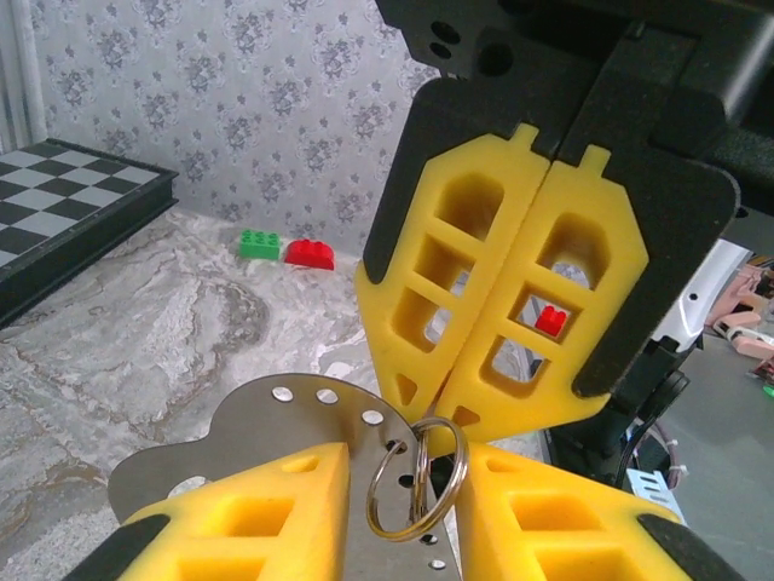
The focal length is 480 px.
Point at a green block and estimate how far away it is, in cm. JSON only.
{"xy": [256, 245], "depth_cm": 58.4}
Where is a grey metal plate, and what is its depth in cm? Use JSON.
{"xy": [256, 429], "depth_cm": 9.3}
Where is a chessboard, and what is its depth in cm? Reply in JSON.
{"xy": [74, 200], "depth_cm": 51.7}
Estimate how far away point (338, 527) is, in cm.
8.5
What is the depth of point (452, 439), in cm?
9.2
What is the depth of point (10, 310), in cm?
40.5
